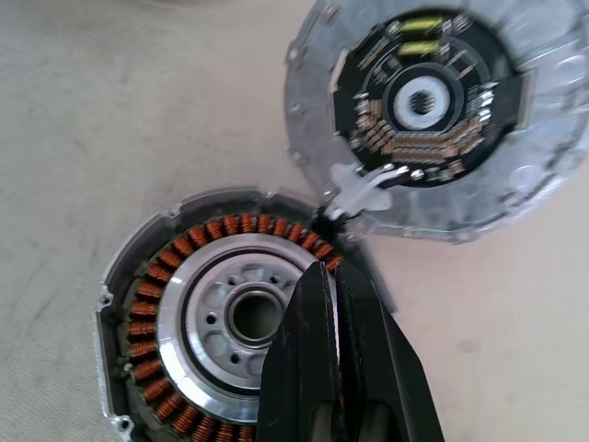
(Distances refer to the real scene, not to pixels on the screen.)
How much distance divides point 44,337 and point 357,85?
125 millimetres

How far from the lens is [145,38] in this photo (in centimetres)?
19.4

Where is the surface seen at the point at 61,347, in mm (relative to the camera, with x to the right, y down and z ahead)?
(-71, 39, 111)

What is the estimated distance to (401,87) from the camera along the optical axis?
0.360 ft

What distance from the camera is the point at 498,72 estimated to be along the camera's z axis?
9.7 cm

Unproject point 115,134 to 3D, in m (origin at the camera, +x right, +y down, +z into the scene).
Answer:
(-0.076, -0.038, 0.156)

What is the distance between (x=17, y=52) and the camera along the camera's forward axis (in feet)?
0.554

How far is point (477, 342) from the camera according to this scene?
143 mm

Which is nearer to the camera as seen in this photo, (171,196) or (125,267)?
(125,267)

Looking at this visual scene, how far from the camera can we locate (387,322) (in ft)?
0.238

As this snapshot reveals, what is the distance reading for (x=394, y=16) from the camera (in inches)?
4.02

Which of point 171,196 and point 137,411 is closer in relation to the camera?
point 137,411

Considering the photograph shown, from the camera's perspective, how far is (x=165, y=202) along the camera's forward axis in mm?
144

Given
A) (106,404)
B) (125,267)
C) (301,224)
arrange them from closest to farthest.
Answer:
(106,404) → (125,267) → (301,224)

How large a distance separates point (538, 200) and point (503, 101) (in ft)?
0.094

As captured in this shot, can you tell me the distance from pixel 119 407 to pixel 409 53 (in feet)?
0.403

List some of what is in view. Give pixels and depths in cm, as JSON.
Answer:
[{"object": "motor housing", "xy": [176, 305], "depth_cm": 10.4}]

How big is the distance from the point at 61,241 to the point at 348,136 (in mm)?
106
